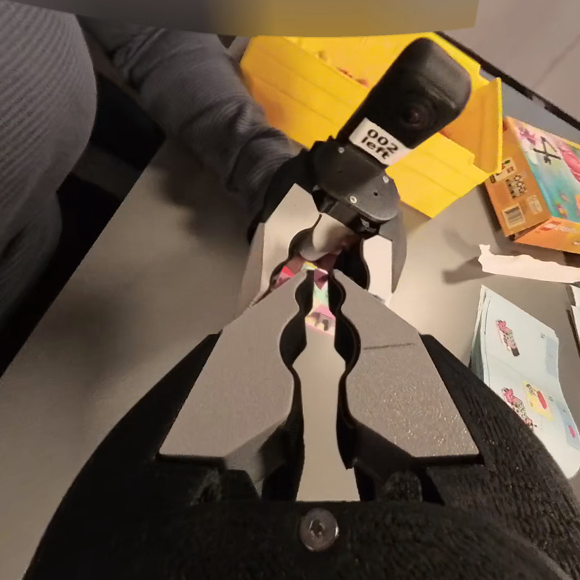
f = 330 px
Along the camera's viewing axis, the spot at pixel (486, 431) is 6.4 cm out.
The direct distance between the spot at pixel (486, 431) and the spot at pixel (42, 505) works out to 25.2 cm.
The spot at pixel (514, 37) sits 228.2 cm from the camera.
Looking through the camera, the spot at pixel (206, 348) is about 9.4 cm away.
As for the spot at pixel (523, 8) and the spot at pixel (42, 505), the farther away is the spot at pixel (523, 8).
